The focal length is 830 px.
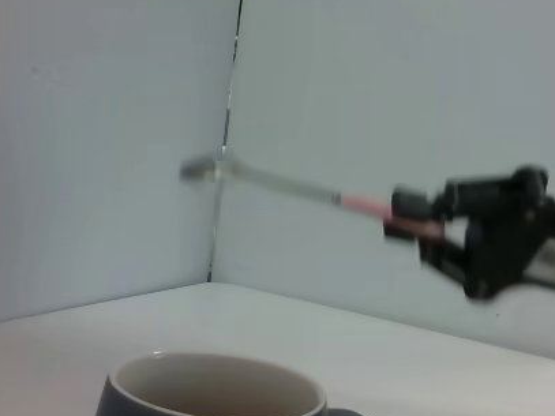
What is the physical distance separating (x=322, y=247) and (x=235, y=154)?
0.147m

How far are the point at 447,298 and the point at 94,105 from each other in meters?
0.404

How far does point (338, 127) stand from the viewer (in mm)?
899

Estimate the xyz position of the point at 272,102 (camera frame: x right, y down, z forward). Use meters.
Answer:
(-0.006, -0.118, 0.930)

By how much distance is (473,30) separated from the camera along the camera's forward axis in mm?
836

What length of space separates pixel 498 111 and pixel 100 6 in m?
0.398

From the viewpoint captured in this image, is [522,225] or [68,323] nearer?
[522,225]

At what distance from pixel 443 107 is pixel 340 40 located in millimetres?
134

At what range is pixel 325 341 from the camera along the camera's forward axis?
2.511 ft

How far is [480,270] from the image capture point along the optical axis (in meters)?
0.490

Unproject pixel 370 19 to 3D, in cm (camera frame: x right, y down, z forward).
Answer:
(9.8, -20.0, 87.9)

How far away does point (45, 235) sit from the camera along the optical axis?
691mm

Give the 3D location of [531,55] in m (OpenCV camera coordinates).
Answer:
(0.244, -0.148, 0.816)

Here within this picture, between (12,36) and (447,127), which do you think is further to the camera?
(447,127)

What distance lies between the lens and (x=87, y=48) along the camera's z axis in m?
0.701

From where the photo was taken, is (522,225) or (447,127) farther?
(447,127)

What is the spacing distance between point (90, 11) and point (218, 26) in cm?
21.9

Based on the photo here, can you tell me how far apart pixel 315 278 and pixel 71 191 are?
315 mm

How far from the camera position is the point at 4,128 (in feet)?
2.059

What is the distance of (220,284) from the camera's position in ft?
3.134

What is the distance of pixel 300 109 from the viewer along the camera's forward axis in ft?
3.007
